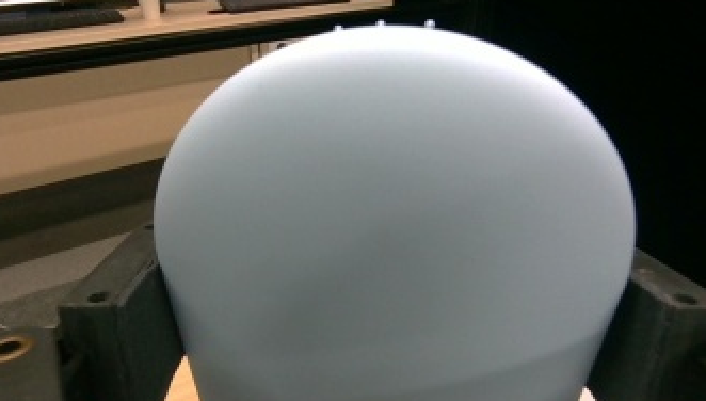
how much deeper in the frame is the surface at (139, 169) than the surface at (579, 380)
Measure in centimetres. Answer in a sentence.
How much farther the surface at (139, 169) is than the surface at (579, 380) from the camera: 206.2 cm.
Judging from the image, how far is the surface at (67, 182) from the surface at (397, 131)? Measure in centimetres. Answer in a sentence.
Measured point to point, the surface at (67, 182) and the surface at (397, 131) are 234.6 cm apart.
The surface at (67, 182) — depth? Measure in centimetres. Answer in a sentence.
The estimated depth of the surface at (67, 182) from the camera is 201.5 cm.
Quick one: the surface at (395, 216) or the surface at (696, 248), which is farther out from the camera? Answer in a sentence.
In terms of distance to the camera, between the surface at (696, 248) and the surface at (395, 216) the larger belongs to the surface at (696, 248).
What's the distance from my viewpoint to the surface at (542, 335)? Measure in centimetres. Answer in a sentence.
The surface at (542, 335) sits 7.0 cm from the camera.
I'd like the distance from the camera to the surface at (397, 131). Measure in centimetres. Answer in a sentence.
The camera's distance to the surface at (397, 131) comes out to 6.4 cm.
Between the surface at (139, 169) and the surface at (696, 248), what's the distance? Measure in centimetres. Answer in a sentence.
The distance of the surface at (139, 169) from the surface at (696, 248) is about 208.3 cm.
